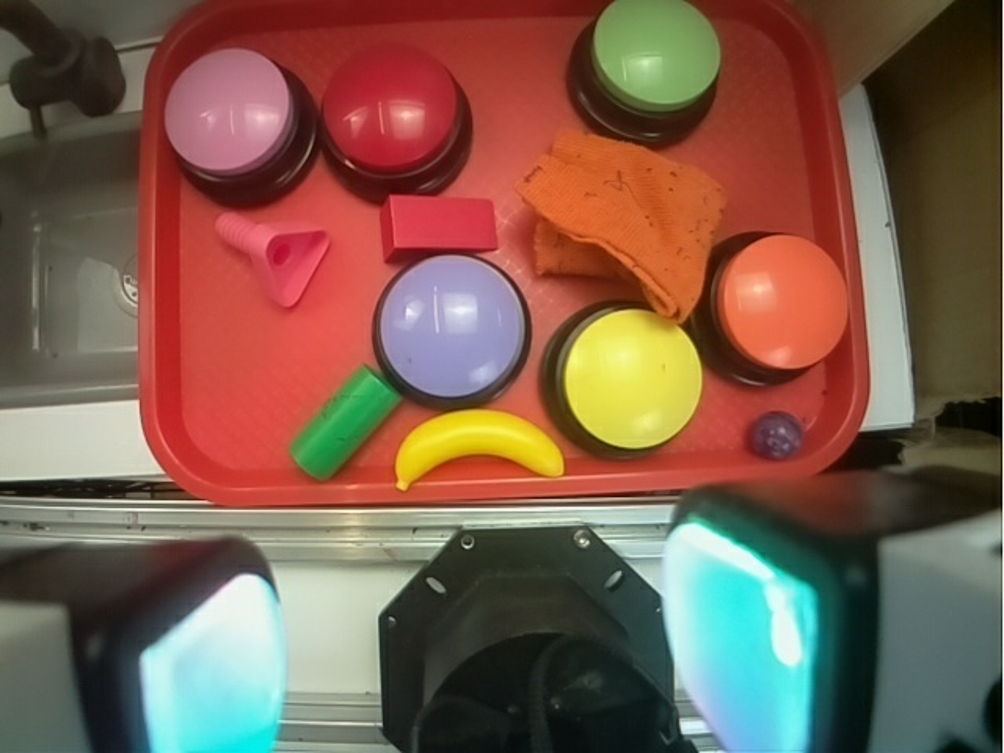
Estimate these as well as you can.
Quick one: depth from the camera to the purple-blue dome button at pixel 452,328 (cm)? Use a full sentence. In camera coordinates, the purple-blue dome button at pixel 452,328 has a depth of 25.5 cm.
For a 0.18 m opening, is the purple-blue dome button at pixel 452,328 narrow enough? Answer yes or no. yes
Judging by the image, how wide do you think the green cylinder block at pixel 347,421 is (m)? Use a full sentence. The width of the green cylinder block at pixel 347,421 is 0.028 m.
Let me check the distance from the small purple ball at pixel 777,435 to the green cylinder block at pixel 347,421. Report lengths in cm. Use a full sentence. The distance from the small purple ball at pixel 777,435 to the green cylinder block at pixel 347,421 is 23.3 cm.
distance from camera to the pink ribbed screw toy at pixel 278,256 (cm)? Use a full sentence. Measured from the camera, the pink ribbed screw toy at pixel 278,256 is 27.1 cm away.
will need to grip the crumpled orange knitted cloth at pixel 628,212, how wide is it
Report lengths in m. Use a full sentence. The physical width of the crumpled orange knitted cloth at pixel 628,212 comes out to 0.073 m.
